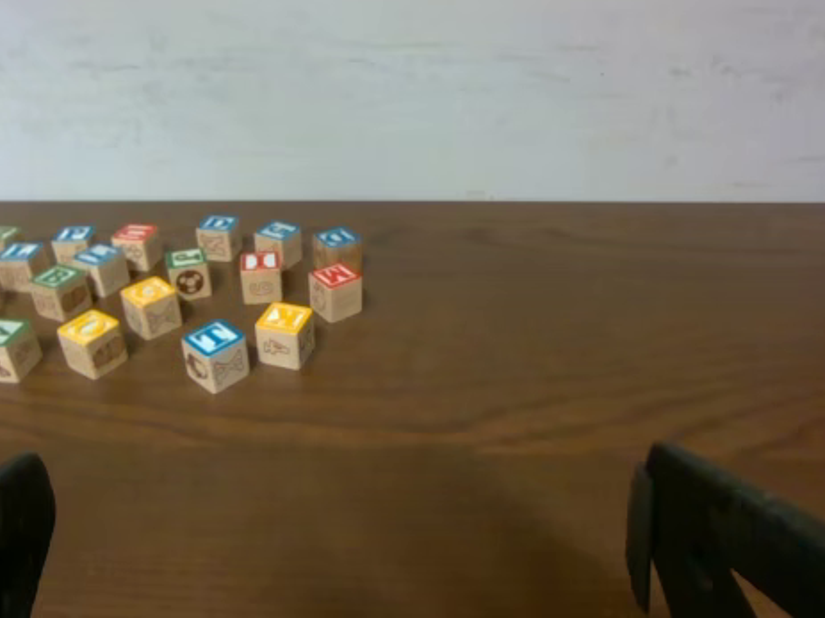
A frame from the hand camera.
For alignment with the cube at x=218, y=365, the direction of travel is left.
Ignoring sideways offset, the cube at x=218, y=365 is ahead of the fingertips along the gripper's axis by 231 mm.
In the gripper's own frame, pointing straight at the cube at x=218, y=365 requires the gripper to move down.
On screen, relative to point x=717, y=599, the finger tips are higher.
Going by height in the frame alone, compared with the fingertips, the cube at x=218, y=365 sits higher.
